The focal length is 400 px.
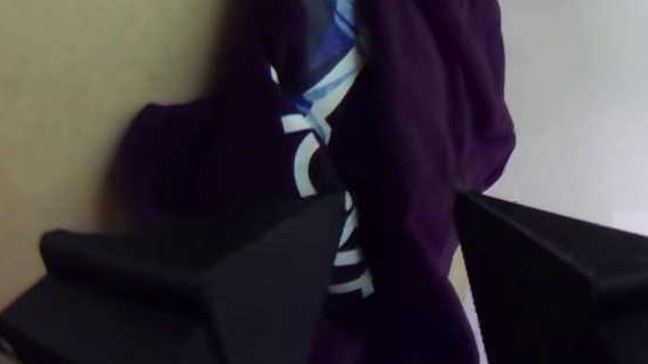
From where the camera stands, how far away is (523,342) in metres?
0.063

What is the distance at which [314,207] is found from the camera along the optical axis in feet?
0.287

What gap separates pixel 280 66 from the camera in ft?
0.386

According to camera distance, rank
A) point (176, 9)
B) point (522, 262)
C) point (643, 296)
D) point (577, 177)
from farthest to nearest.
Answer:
1. point (577, 177)
2. point (176, 9)
3. point (522, 262)
4. point (643, 296)

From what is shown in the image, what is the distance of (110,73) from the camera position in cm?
11.0

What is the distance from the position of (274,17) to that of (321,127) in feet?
0.126

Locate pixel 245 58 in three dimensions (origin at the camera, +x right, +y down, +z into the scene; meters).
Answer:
(-0.026, -0.039, 0.123)

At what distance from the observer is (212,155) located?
0.393 feet

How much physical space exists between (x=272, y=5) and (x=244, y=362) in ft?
0.348

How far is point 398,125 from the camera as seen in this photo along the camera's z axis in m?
0.128

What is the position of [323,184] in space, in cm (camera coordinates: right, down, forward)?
(0.0, 0.1, 12.1)

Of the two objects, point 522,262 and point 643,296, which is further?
point 522,262

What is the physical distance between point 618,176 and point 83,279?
618 mm

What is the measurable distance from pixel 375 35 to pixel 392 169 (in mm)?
47

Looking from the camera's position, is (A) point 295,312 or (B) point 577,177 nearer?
(A) point 295,312

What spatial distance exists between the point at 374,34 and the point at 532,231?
9.5cm

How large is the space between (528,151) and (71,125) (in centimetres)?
62.3

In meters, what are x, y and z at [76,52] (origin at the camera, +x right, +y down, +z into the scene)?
(-0.077, -0.033, 0.100)

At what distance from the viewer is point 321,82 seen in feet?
0.398

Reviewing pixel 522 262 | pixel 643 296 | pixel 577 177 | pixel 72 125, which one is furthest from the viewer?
pixel 577 177

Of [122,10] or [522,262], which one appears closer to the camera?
[522,262]

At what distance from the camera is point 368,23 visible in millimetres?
132

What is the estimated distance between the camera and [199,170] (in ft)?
0.412
